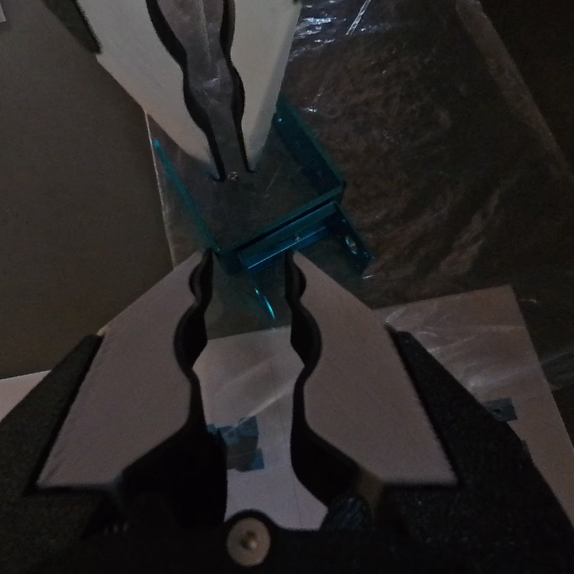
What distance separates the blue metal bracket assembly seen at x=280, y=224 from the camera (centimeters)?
13.9

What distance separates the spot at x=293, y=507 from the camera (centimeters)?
13.9

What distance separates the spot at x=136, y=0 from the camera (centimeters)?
10.7

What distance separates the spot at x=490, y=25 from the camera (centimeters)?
20.2

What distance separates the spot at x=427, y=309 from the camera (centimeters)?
16.1

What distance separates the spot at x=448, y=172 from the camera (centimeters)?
17.9

